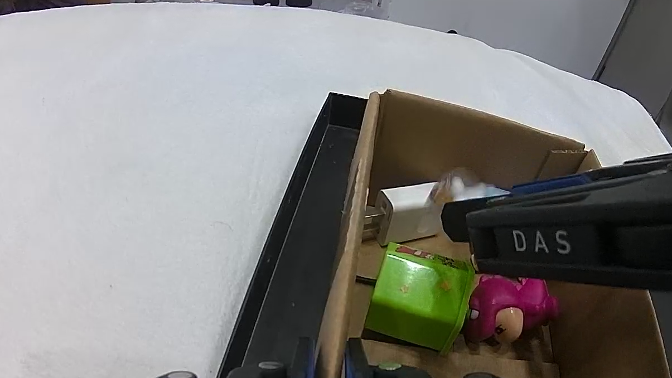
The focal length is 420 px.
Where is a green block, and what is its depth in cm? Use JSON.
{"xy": [415, 300], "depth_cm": 18.1}
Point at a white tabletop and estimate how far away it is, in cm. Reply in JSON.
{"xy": [84, 183], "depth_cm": 26.4}
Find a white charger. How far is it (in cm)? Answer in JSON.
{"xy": [404, 214], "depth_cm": 22.3}
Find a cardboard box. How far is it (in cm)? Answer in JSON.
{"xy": [607, 323], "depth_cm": 16.8}
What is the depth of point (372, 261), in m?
0.231
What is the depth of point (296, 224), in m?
0.266
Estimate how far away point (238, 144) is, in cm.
30.7
